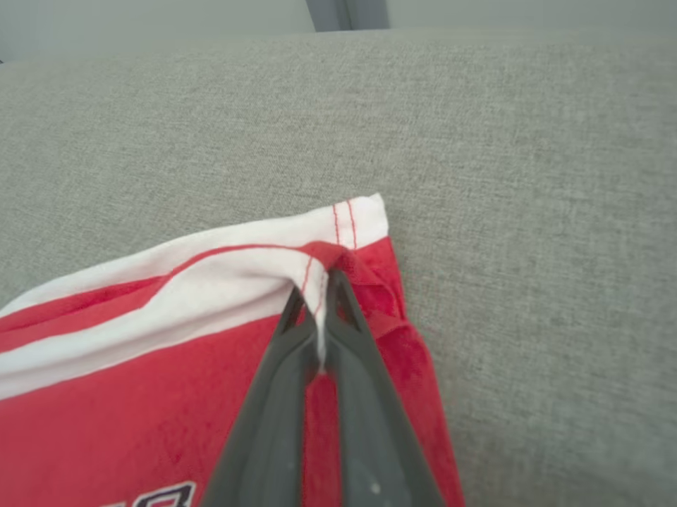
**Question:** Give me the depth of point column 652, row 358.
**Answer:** 9.3 cm

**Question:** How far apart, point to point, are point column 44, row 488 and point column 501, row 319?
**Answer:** 15.2 cm

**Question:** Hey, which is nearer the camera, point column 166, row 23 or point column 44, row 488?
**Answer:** Point column 44, row 488

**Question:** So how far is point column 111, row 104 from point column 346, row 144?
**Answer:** 15.5 cm

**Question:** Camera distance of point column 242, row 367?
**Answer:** 10.5 cm

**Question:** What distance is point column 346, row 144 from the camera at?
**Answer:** 14.5 cm

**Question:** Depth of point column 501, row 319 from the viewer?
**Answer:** 10.3 cm

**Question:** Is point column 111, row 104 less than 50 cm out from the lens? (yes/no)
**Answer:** Yes

